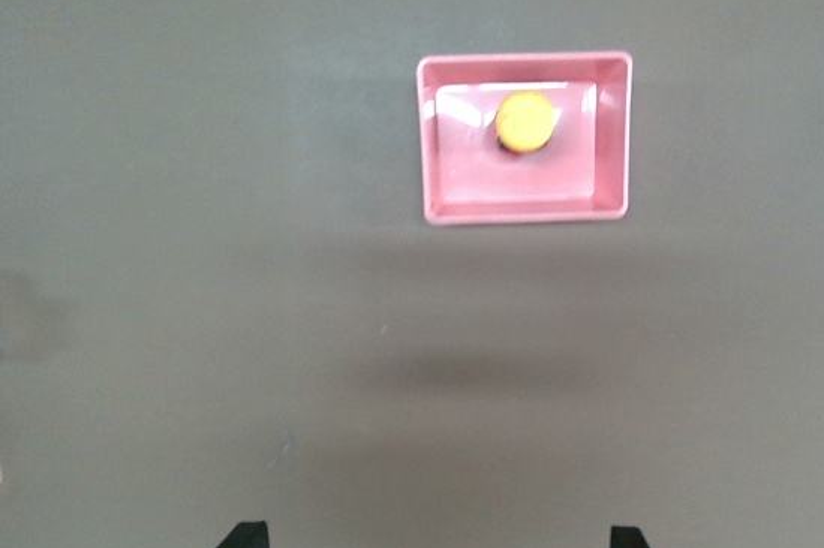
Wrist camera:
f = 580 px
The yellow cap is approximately 4.0 centimetres in width.
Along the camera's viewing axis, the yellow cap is 40.0 centimetres out.
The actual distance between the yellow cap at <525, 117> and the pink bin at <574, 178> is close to 8.7 centimetres.
